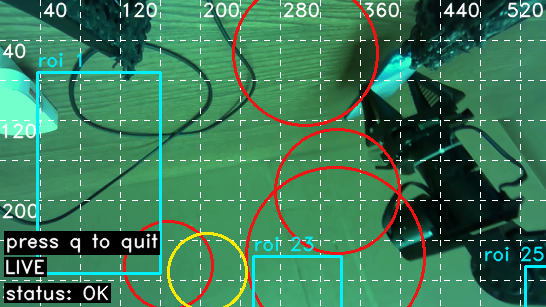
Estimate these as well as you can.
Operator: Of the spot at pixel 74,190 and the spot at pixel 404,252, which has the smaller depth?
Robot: the spot at pixel 404,252
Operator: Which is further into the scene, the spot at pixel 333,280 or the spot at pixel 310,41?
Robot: the spot at pixel 333,280
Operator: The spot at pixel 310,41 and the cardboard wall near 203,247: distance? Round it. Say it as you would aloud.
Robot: forty-three centimetres
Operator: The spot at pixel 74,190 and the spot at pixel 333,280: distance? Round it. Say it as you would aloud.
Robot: fifty-five centimetres
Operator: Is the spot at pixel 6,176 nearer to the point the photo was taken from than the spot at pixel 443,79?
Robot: yes
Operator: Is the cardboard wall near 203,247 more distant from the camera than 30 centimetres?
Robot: yes
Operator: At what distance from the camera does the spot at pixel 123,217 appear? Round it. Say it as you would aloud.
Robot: fifty-four centimetres
